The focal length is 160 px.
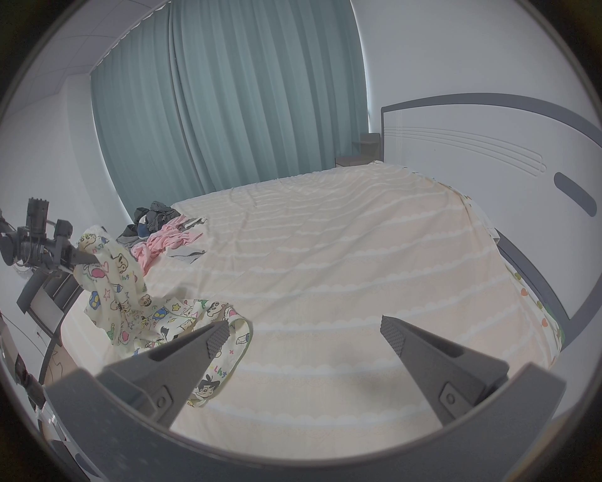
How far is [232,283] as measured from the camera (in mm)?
390

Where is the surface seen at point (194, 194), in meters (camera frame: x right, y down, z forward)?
(-1.189, -0.518, 1.579)

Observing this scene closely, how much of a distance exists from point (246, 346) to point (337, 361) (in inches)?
6.43

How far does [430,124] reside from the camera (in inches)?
21.08

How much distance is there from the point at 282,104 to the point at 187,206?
117.5 cm

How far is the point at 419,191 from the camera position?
436 mm

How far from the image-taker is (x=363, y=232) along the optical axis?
1.399 feet

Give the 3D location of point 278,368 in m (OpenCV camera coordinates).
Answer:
(-0.037, 0.208, 0.221)

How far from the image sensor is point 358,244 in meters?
0.398

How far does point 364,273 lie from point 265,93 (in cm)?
158.3

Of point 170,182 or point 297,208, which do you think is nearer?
point 297,208

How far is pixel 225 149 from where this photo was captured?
1.343 m

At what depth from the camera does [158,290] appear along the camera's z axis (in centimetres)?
40.4

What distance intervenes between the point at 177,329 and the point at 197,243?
0.423 metres

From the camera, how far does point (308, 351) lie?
238 mm

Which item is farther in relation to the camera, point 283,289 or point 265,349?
point 283,289

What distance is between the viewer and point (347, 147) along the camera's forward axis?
4.780ft

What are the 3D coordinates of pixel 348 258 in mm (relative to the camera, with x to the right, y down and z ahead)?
(115, 41, 379)

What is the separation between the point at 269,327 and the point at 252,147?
154.3 cm

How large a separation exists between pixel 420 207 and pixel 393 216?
0.285 feet

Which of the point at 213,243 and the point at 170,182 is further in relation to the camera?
the point at 170,182

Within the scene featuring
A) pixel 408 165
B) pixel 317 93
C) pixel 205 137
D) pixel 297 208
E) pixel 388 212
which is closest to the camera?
pixel 388 212

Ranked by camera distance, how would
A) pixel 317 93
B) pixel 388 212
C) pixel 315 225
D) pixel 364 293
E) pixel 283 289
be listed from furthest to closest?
pixel 317 93 → pixel 315 225 → pixel 388 212 → pixel 283 289 → pixel 364 293
